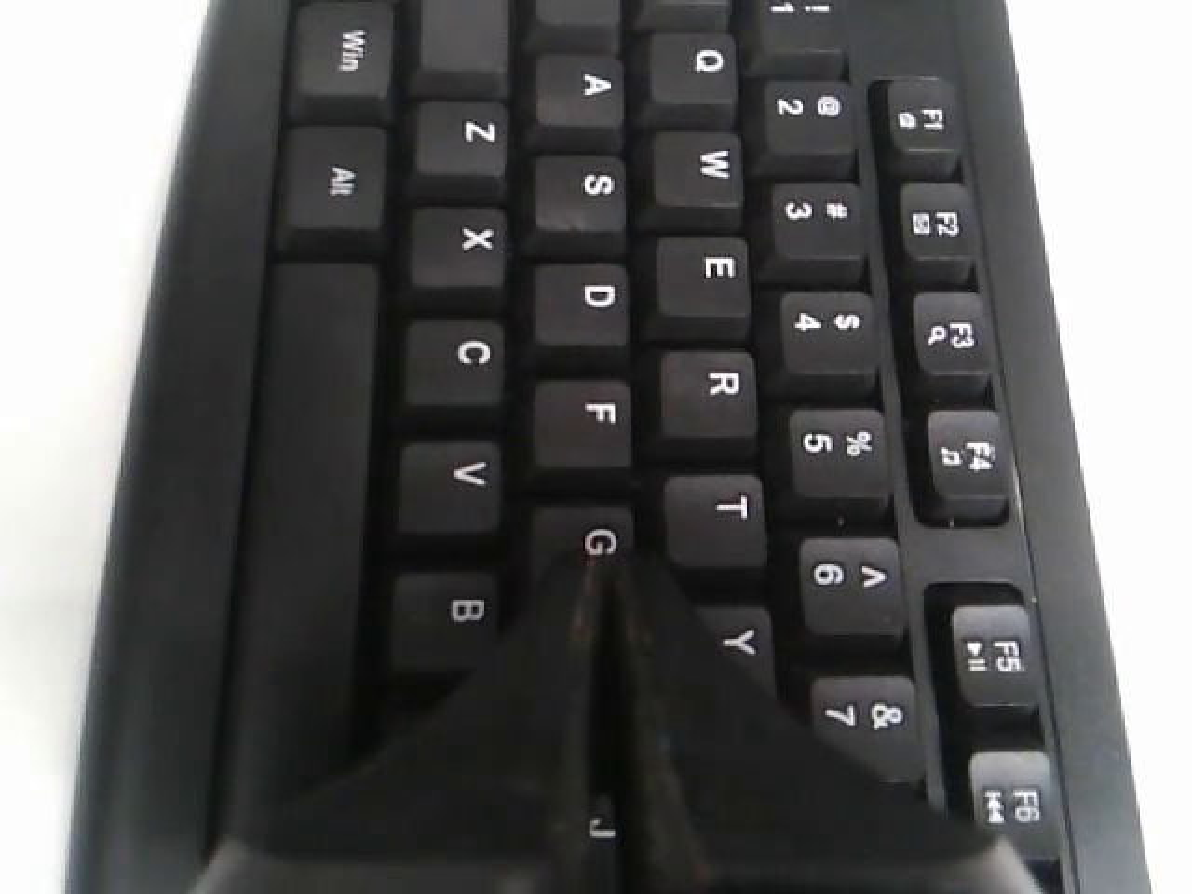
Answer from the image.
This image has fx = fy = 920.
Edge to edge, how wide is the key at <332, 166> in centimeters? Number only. 1.7
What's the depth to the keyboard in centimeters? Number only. 14.2
